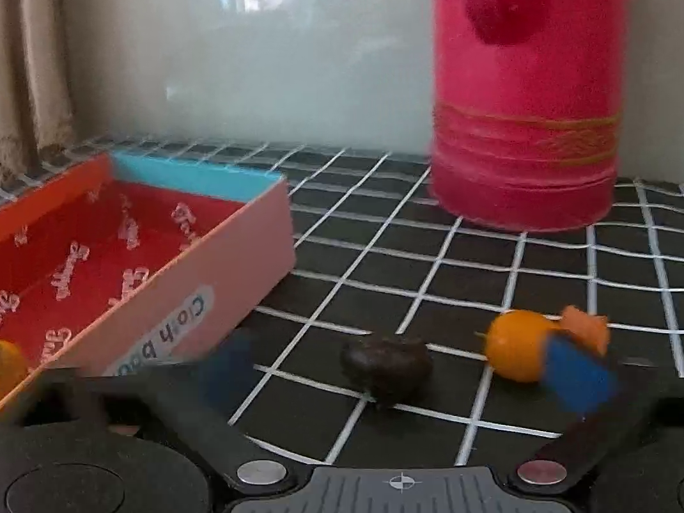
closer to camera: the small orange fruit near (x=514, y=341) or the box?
the small orange fruit

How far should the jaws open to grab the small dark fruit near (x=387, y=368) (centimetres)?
roughly 3.4 centimeters

